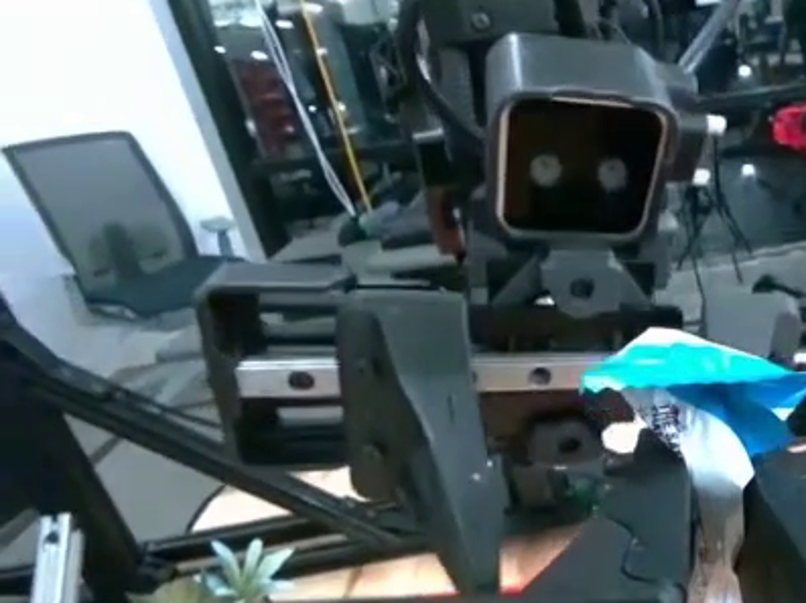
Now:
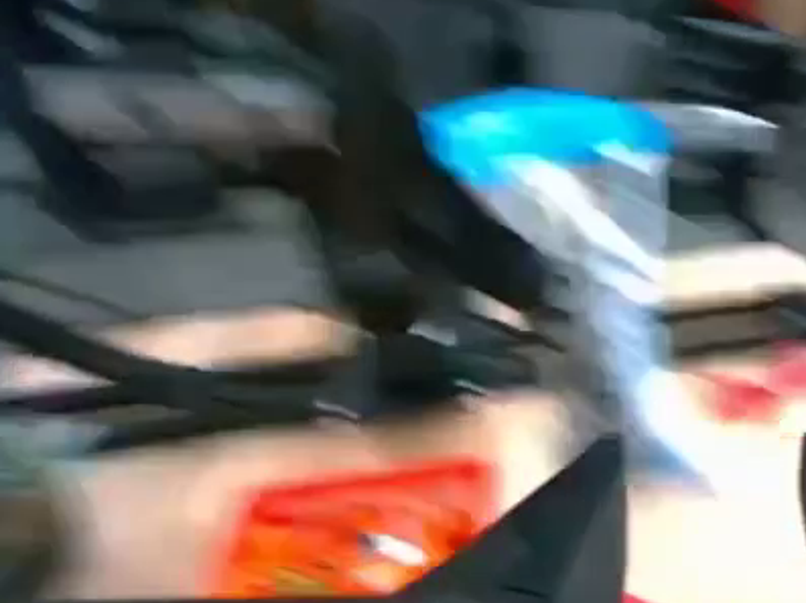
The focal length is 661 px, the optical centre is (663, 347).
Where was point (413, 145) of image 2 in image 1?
moved
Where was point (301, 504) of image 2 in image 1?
out of view
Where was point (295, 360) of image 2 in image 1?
hidden
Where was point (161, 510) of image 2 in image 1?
out of view
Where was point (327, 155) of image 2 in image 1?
moved
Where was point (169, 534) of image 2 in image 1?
out of view
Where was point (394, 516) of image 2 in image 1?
out of view
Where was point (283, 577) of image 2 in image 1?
out of view
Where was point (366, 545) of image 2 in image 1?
out of view
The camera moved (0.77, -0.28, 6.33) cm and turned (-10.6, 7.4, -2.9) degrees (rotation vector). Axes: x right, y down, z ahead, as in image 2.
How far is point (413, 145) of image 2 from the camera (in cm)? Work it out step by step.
Match in image 1: it moved, so can't triangulate
Depth by eye ~ 15.6 cm
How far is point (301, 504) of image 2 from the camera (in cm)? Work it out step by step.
Match in image 1: out of view, so can't triangulate
Depth by eye ~ 39.7 cm
